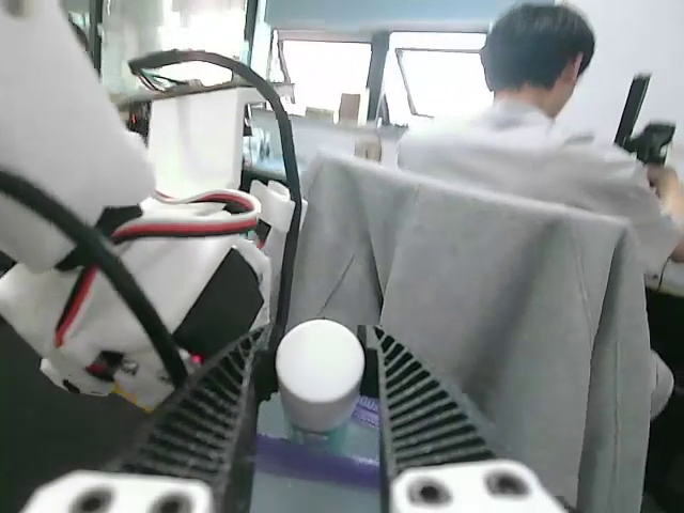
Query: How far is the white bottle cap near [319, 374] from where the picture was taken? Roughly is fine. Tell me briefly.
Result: Maybe 11 centimetres.
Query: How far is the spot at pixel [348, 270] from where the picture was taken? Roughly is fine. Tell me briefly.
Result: Maybe 59 centimetres.
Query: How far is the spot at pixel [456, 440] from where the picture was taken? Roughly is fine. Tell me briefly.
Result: Maybe 9 centimetres.
